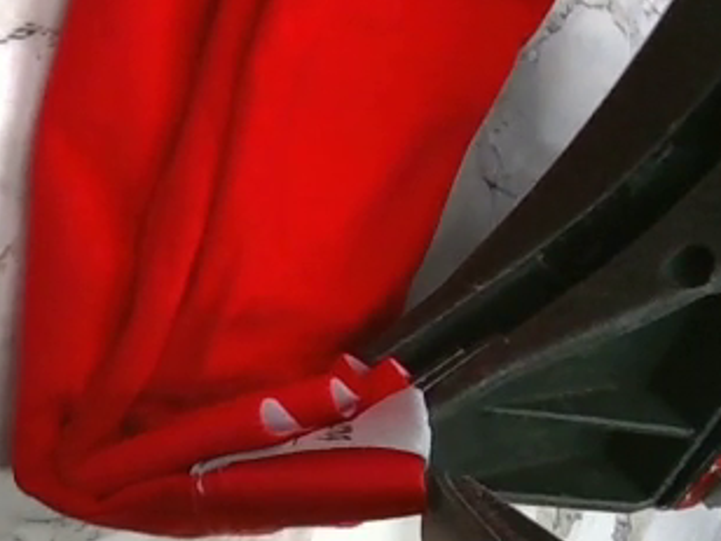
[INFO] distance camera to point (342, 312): 191 millimeters
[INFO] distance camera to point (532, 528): 117 millimeters
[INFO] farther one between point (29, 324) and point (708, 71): point (708, 71)
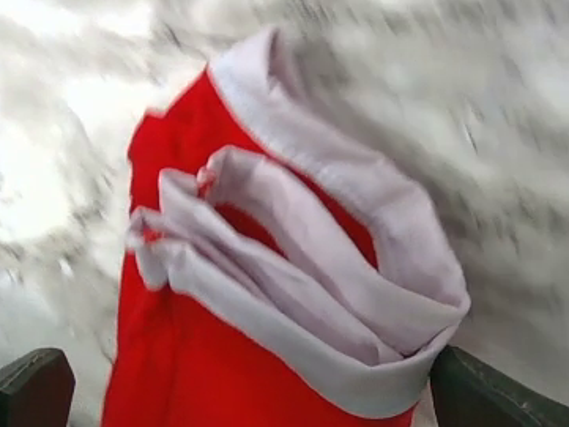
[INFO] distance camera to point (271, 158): 159 millimeters
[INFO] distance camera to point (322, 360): 139 millimeters
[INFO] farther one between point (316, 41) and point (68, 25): point (68, 25)
